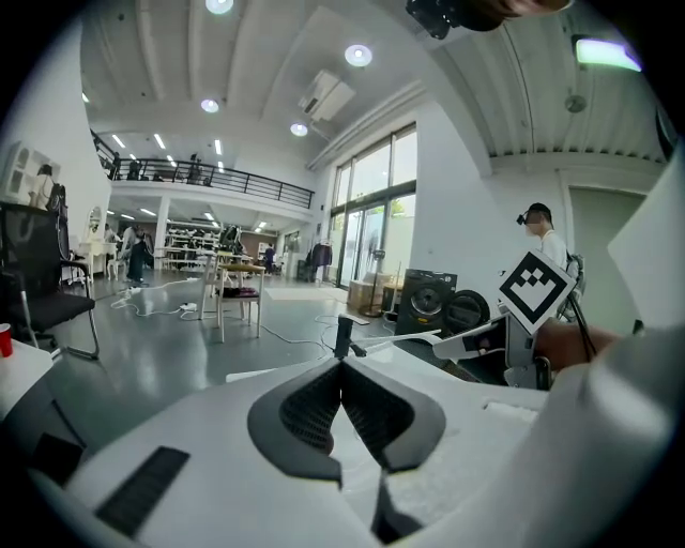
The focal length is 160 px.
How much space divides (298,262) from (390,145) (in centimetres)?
453.0

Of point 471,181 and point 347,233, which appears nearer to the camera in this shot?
point 471,181

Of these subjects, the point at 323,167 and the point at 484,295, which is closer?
the point at 484,295

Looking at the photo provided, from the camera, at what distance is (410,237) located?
302.5 centimetres

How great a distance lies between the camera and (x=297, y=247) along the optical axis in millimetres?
6016

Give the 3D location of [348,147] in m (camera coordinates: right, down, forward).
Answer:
(0.200, -3.875, 4.131)

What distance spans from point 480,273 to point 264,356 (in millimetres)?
2677

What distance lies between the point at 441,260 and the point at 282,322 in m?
2.435

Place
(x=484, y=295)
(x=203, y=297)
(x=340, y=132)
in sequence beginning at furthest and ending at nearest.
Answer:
(x=340, y=132), (x=484, y=295), (x=203, y=297)

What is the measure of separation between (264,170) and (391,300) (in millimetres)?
5756

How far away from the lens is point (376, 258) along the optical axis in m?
2.600

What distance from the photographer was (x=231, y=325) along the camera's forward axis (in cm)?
149.1

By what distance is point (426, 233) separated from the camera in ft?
8.090

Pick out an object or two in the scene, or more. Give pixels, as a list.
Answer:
- squeegee [428,340]

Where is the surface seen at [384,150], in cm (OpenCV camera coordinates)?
(111.0, -324.9, 351.3)

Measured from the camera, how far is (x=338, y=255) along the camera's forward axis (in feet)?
15.822

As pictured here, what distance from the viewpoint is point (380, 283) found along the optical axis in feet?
9.794

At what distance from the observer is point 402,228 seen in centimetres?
316.8
